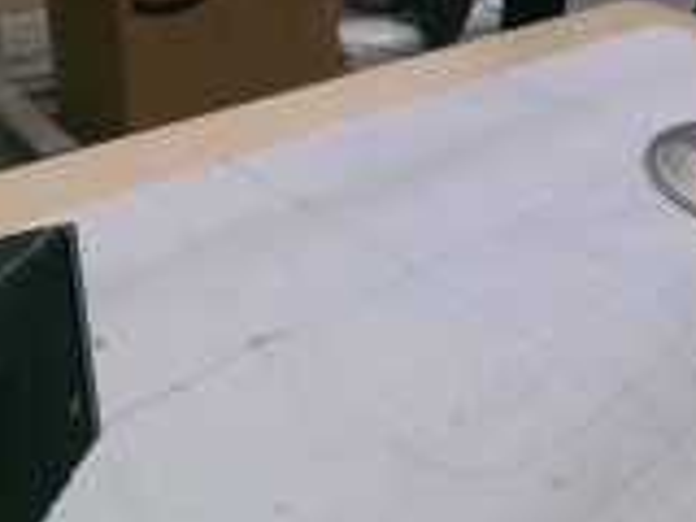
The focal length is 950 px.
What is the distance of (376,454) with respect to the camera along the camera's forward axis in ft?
0.972

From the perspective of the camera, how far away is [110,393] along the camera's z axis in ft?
1.041

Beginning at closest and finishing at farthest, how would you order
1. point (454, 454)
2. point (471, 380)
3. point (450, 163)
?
point (454, 454) → point (471, 380) → point (450, 163)

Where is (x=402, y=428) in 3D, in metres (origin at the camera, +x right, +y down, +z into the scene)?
(0.018, 0.054, 0.307)

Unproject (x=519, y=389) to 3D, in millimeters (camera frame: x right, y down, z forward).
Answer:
(60, 44, 325)

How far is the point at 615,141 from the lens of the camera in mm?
516

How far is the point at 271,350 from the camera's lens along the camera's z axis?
34.1 cm

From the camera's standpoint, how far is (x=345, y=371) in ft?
1.086

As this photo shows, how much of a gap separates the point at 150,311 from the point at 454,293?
11.7 cm

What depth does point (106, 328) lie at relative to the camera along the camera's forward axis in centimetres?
34.9

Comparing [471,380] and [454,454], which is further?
[471,380]

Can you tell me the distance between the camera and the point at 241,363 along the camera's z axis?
1.097 ft

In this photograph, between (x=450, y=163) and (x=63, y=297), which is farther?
(x=450, y=163)

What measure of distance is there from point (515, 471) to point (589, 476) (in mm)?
23

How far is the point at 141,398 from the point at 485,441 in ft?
0.369

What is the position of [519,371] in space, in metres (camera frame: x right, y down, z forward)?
(0.061, 0.039, 0.333)

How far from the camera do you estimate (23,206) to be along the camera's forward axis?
1.404 feet

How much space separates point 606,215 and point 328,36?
146.4 centimetres

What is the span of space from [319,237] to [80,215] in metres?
0.104

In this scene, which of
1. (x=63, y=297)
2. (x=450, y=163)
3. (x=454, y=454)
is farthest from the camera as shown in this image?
(x=450, y=163)

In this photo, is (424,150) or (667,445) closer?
(667,445)

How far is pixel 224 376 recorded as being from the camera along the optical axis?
328 mm
